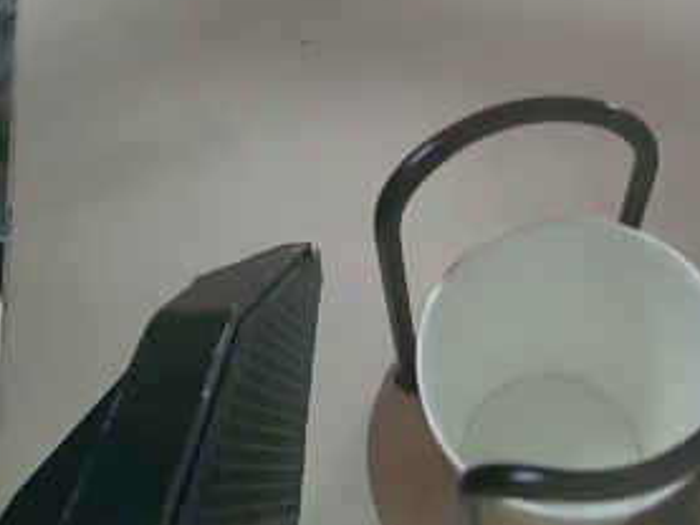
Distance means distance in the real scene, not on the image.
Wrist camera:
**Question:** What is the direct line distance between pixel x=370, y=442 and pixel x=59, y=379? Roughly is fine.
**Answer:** Approximately 106 millimeters

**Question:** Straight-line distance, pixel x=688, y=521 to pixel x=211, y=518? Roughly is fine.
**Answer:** Approximately 253 millimeters

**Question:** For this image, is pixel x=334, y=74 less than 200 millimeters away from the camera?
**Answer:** No

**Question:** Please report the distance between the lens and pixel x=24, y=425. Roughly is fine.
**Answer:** Approximately 336 millimeters

